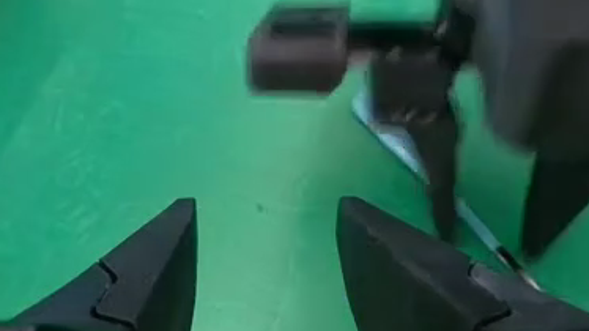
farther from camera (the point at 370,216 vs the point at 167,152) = point at 167,152
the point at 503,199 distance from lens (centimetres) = 24
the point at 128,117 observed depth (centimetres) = 28
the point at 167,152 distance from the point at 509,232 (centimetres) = 16
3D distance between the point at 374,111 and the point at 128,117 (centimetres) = 16
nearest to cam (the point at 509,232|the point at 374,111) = point at 374,111
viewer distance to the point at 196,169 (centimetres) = 26
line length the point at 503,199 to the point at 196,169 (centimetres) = 14
